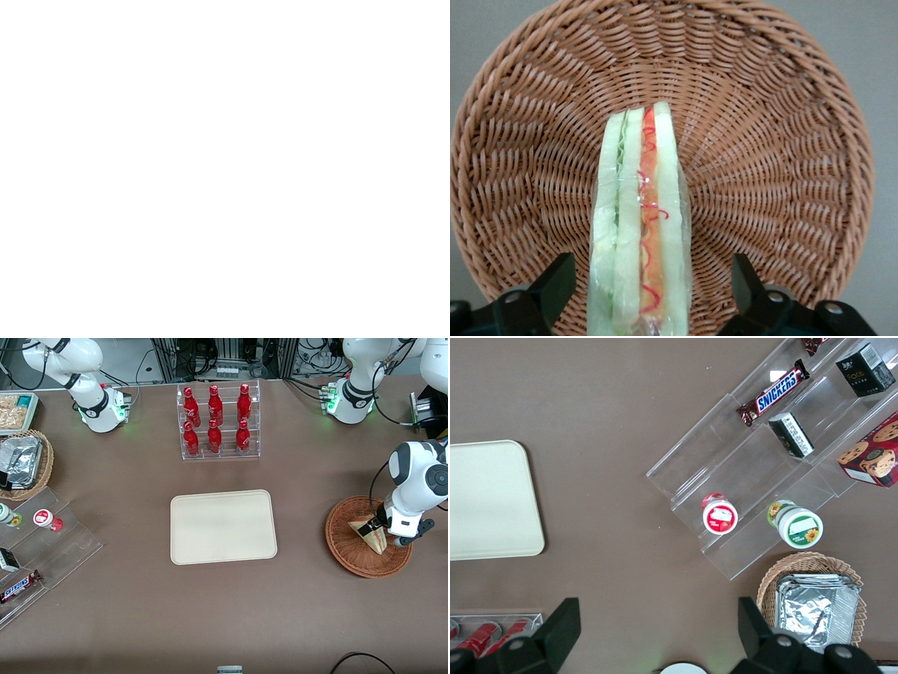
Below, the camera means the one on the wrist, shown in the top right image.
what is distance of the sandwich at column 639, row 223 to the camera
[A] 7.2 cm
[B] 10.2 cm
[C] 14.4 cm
C
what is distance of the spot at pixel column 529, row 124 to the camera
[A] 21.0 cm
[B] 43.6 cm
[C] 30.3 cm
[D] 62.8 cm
A
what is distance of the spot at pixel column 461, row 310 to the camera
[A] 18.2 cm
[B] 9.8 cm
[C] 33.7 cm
B
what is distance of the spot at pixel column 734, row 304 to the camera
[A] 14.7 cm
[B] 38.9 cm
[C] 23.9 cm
C
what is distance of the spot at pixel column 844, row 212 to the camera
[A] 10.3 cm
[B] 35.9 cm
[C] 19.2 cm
C
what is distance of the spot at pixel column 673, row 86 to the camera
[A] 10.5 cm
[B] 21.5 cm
B
